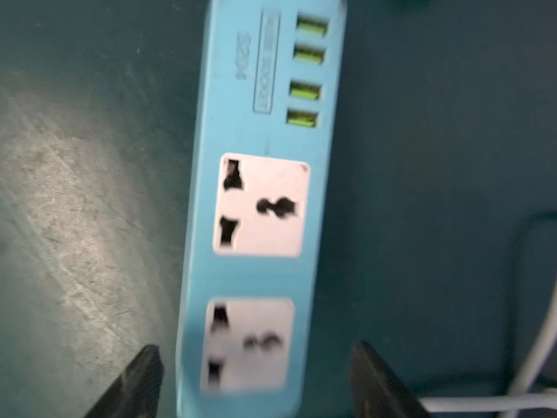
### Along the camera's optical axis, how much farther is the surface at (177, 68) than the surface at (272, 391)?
5.0 cm.

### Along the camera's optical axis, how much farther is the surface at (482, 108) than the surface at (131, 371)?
12.5 cm.

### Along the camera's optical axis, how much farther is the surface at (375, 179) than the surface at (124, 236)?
2.9 cm.

